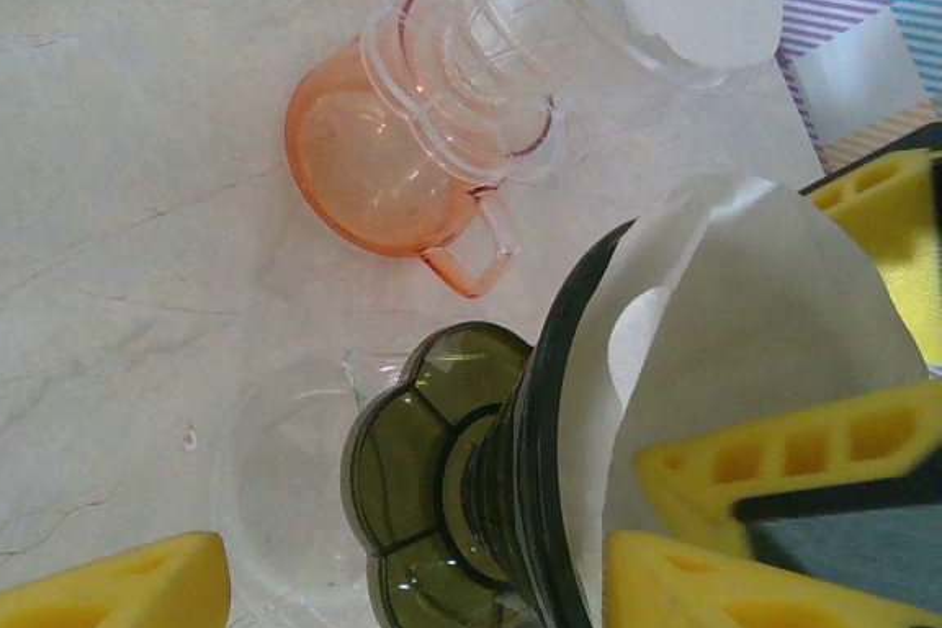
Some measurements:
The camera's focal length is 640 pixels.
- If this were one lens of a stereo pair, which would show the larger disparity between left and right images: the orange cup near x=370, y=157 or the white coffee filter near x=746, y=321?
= the white coffee filter
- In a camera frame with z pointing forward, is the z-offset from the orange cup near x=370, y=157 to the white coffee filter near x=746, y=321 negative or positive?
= negative
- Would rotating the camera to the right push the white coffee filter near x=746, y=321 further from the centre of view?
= no
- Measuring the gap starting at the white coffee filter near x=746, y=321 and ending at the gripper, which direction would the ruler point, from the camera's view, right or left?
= left
